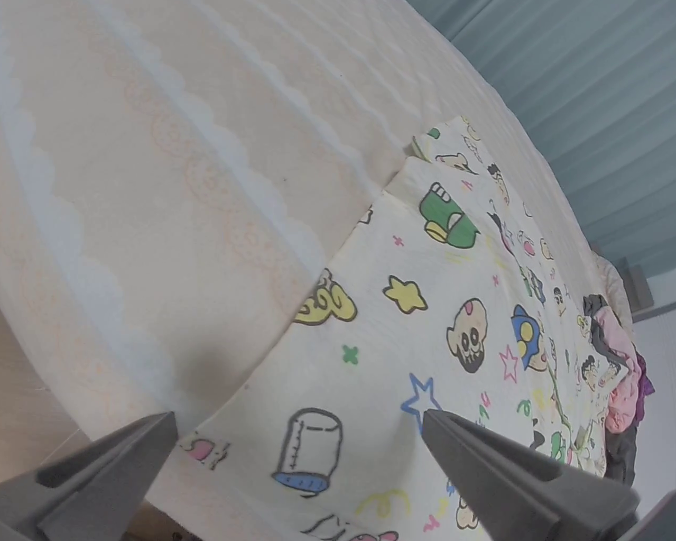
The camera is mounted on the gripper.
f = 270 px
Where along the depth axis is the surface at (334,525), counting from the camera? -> Approximately 3.1 in.
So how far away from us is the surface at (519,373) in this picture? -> Depth: 6.9 in.
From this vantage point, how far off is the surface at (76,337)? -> 2.6 in.
